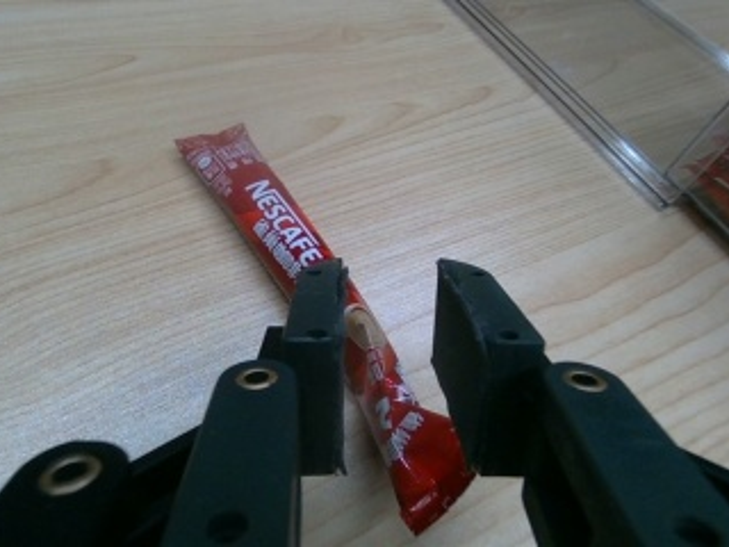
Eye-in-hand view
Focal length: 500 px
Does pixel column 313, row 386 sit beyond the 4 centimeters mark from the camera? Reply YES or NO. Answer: YES
